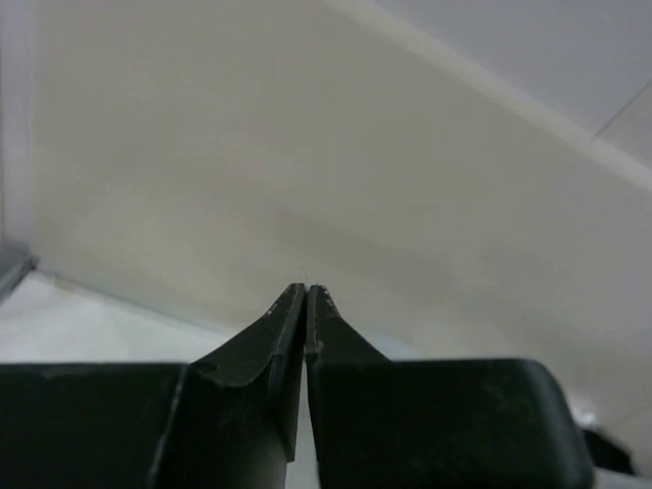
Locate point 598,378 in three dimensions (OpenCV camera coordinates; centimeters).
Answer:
(52.7, 24.1, 73.9)

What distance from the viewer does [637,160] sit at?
47.3 centimetres

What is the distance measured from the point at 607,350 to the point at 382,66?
632 millimetres

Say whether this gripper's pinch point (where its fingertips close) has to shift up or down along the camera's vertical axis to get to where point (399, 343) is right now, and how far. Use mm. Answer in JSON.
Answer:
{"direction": "down", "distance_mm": 153}

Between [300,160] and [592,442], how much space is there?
78.5 centimetres

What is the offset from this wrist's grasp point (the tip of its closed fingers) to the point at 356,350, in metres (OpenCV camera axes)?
(0.013, 0.005, -0.065)

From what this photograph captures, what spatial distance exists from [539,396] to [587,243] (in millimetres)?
629

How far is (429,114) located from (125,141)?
1.252 feet

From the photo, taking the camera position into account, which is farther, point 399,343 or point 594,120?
point 399,343

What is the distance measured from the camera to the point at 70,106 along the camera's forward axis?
19.22 inches

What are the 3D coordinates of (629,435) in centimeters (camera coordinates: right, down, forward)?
(64.1, 38.2, 81.2)

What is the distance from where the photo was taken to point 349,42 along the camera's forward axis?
1.361ft

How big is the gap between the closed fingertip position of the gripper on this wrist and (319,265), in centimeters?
46.7

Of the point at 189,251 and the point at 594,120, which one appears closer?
the point at 594,120

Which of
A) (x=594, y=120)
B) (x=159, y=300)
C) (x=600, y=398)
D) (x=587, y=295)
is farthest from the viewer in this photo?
(x=600, y=398)

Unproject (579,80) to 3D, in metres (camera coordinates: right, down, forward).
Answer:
(0.281, -0.182, 0.423)

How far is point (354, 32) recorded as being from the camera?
40.9cm

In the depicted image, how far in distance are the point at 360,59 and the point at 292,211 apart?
0.708ft

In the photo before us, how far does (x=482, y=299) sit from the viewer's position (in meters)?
0.633

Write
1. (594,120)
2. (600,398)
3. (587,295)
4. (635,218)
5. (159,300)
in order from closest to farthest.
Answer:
(594,120), (635,218), (587,295), (159,300), (600,398)

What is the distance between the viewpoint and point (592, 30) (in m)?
0.393

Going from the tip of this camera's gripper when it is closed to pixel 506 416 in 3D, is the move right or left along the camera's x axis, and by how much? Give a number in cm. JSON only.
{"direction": "right", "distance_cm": 2.0}

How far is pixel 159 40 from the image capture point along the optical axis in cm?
43.0

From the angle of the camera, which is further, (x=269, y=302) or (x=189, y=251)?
(x=269, y=302)

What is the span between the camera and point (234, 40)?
1.392 ft

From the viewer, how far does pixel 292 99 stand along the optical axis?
45.9 cm

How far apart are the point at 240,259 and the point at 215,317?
6.12 inches
